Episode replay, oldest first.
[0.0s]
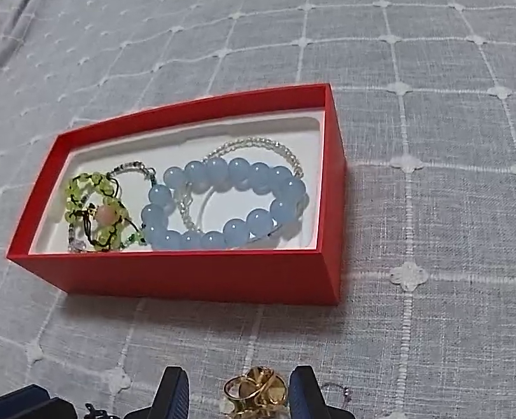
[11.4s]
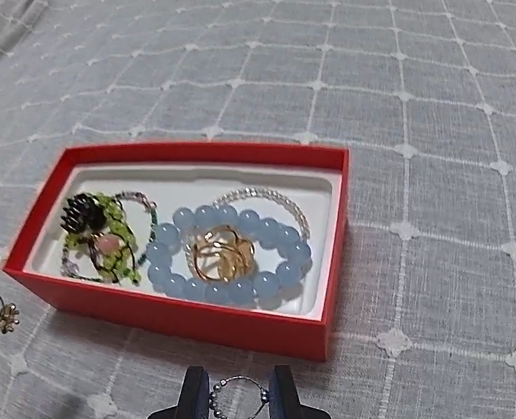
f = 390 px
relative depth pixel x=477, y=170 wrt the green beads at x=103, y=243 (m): 0.044
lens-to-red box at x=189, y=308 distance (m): 0.157
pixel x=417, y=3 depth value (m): 0.431
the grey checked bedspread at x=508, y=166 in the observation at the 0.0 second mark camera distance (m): 0.191
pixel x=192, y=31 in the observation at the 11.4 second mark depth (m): 0.442
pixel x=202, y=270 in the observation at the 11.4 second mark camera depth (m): 0.183
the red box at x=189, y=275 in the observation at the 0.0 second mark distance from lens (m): 0.171
